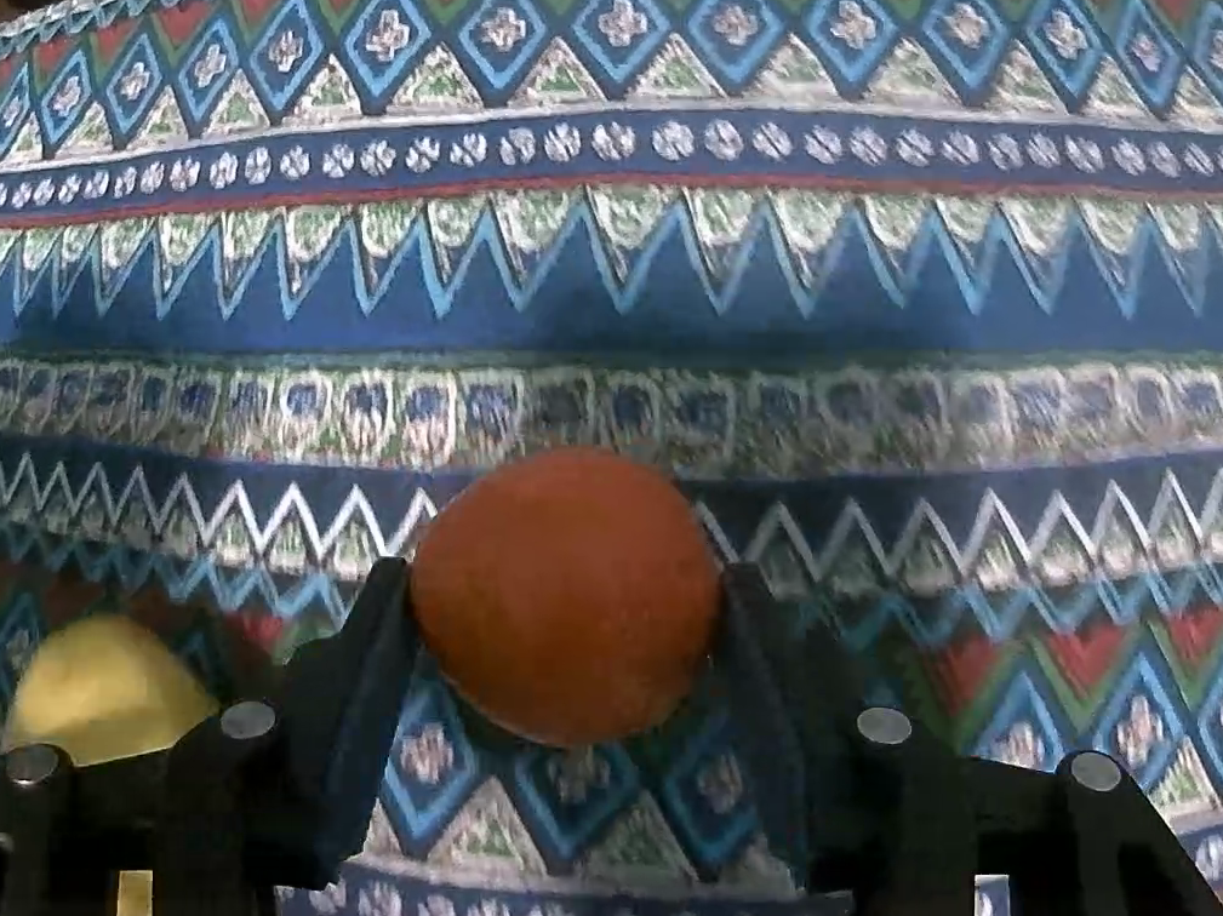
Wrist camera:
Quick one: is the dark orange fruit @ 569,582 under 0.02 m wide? No.
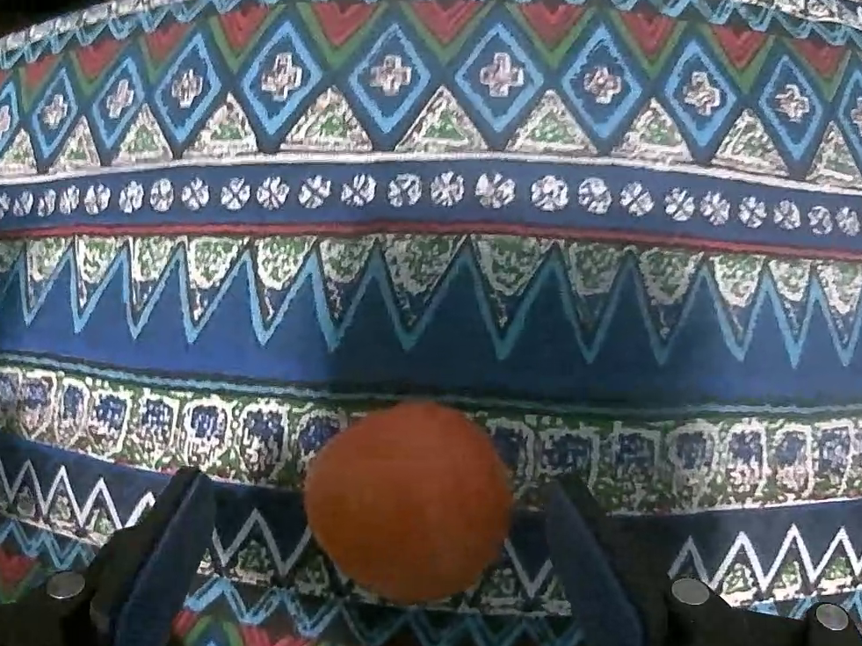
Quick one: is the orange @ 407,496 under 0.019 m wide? No.
